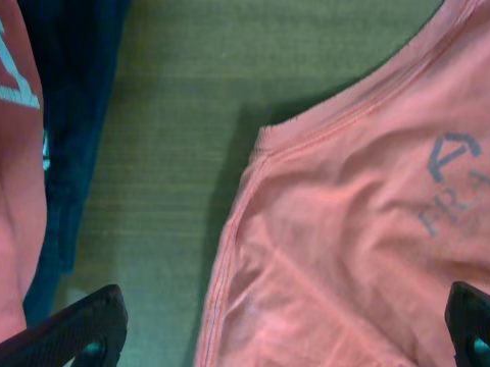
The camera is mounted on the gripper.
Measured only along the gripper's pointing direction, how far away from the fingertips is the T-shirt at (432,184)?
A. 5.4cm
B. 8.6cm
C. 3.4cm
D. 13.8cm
D.

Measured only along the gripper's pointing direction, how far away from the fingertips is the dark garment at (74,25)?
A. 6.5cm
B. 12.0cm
B.

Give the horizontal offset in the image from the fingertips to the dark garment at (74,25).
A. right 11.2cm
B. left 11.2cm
B.

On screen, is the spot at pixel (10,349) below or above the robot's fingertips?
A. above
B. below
B.

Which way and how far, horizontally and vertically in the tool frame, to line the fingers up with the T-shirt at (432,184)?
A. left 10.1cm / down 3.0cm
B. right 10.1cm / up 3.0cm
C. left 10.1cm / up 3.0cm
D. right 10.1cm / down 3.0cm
D.

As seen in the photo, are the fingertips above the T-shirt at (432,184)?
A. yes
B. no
B.

